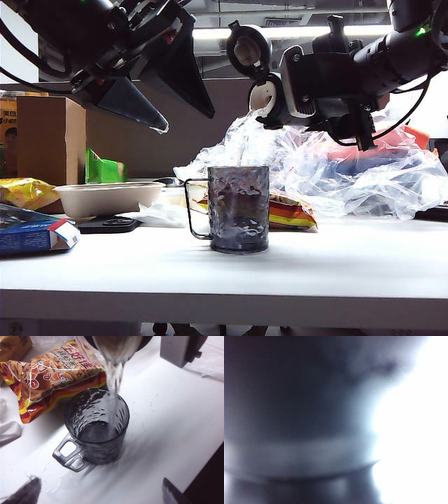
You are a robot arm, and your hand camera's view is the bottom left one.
- TCP correction for the snack bag seen at (53, 375): 9.0 cm to the left, 2.0 cm up
- lens-to-snack bag seen at (53, 375) distance: 25.1 cm
